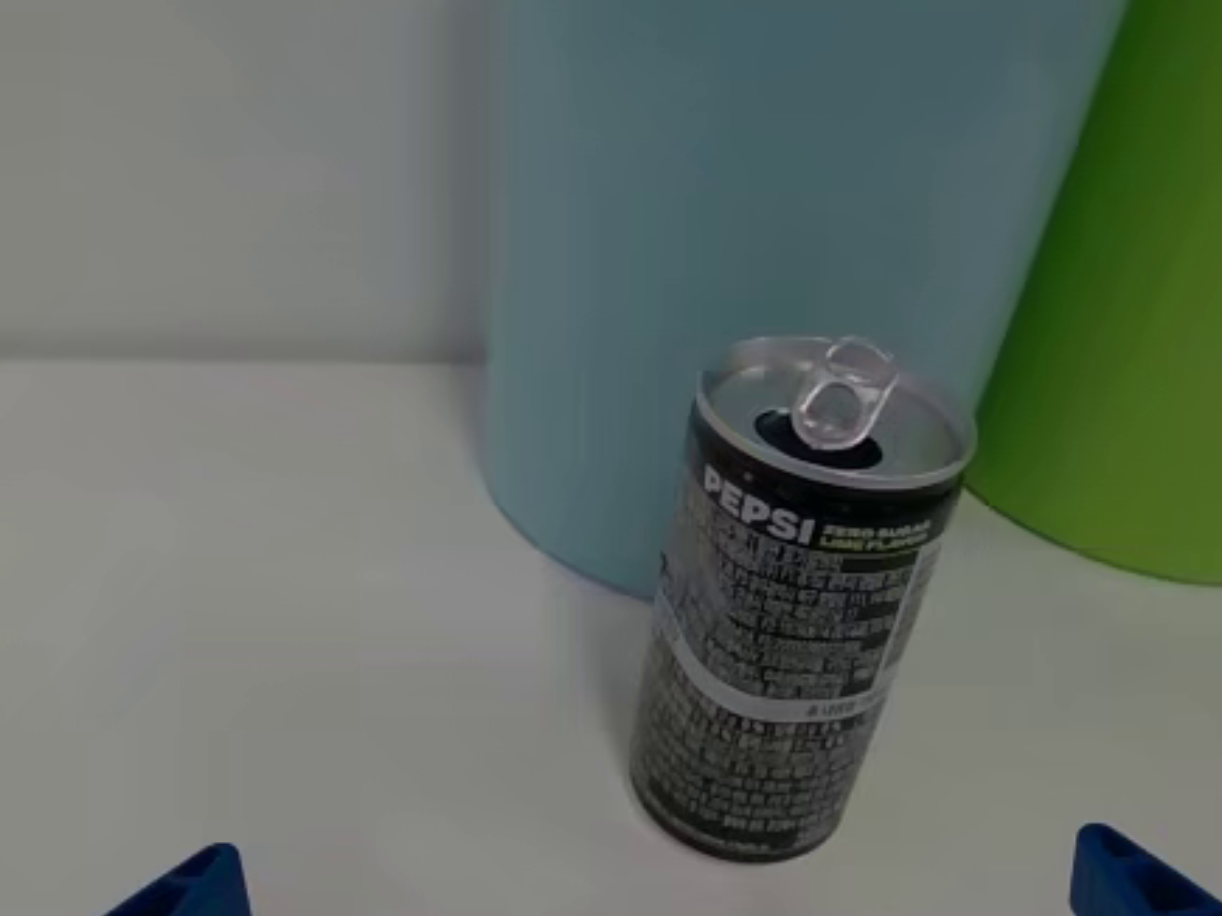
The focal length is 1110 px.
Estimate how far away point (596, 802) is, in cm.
25.1
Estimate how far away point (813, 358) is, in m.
0.215
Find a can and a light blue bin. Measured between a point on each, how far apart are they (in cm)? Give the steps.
Can: at (796, 627), depth ≈ 20.1 cm
Light blue bin: at (813, 74), depth ≈ 22.9 cm
Offset in the image plane ≈ 11.3 cm
Depth offset = 22.9 − 20.1 = 2.8 cm
Straight-line distance = √(offset in the image plane² + depth offset²) = √(11.3² + 2.8²) = 11.6 cm
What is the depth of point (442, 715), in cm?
26.8
